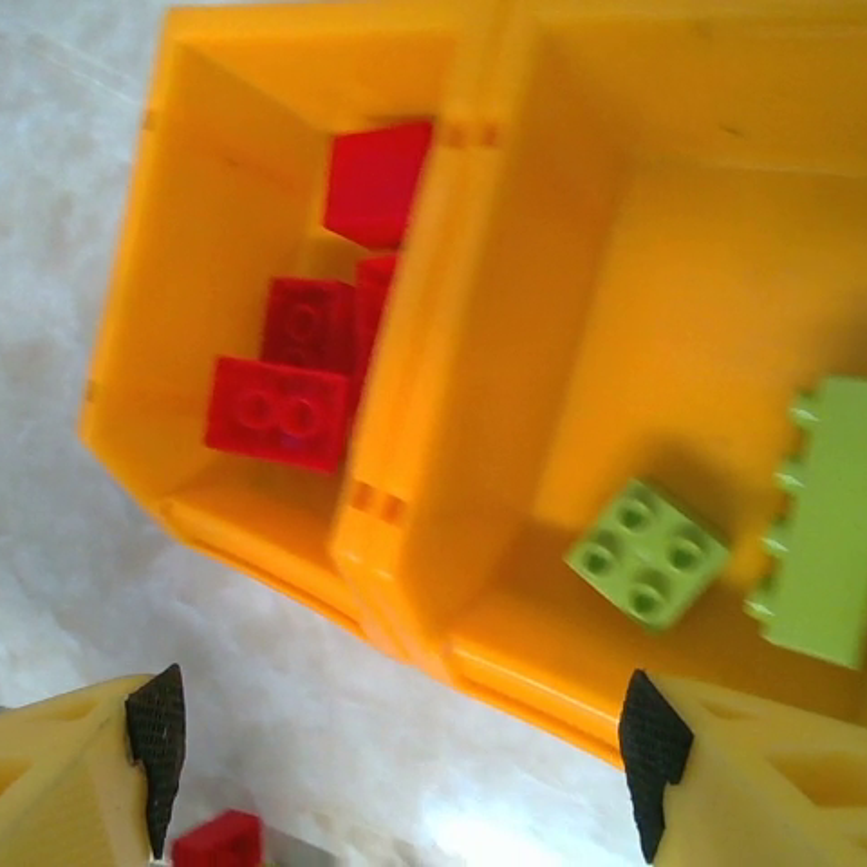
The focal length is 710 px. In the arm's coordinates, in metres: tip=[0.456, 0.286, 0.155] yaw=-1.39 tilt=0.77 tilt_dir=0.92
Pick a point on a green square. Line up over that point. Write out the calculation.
Green square: pixel (645, 555)
Going straight down, the gripper lands at: (634, 601)
Offset right in the image ≈ 0.003 m
Offset up in the image ≈ 0.012 m
Image right, in the arm's axes = (cos(yaw), sin(yaw)) = (cos(-1.39), sin(-1.39)) = (0.180, -0.984)
Image up, in the arm's axes = (-sin(yaw), cos(yaw)) = (0.984, 0.180)
Move = offset right × image right + offset up × image up = 0.003 × (0.180, -0.984) + 0.012 × (0.984, 0.180) = (0.012, -0.001) m
Goal = tip + move = (0.456, 0.286) + (0.012, -0.001) = (0.468, 0.285) m
Distance to move = √(0.012² + (-0.001)²) = 0.012 m
Lined up already (within 0.02 m)? 0.012 < 0.02, so yes
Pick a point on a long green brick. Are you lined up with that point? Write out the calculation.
Long green brick: pixel (815, 605)
Going straight down, the gripper lands at: (634, 601)
Offset right in the image ≈ 0.043 m
Offset up in the image ≈ 0.002 m
Image right, in the arm's axes = (cos(yaw), sin(yaw)) = (cos(-1.39), sin(-1.39)) = (0.180, -0.984)
Image up, in the arm's axes = (-sin(yaw), cos(yaw)) = (0.984, 0.180)
Move = offset right × image right + offset up × image up = 0.043 × (0.180, -0.984) + 0.002 × (0.984, 0.180) = (0.010, -0.042) m
Goal = tip + move = (0.456, 0.286) + (0.010, -0.042) = (0.466, 0.244) m
Distance to move = √(0.010² + (-0.042)²) = 0.043 m
Lined up (within 0.02 m)? 0.043 ≥ 0.02, so no
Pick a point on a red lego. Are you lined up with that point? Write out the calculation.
Red lego: pixel (284, 414)
Going straight down, the gripper lands at: (634, 601)
Offset right in the image ≈ -0.105 m
Offset up in the image ≈ 0.056 m
Image right, in the arm's axes = (cos(yaw), sin(yaw)) = (cos(-1.39), sin(-1.39)) = (0.180, -0.984)
Image up, in the arm's axes = (-sin(yaw), cos(yaw)) = (0.984, 0.180)
Move = offset right × image right + offset up × image up = -0.105 × (0.180, -0.984) + 0.056 × (0.984, 0.180) = (0.036, 0.113) m
Goal = tip + move = (0.456, 0.286) + (0.036, 0.113) = (0.492, 0.399) m
Distance to move = √(0.036² + 0.113²) = 0.119 m
Lined up (within 0.02 m)? 0.119 ≥ 0.02, so no
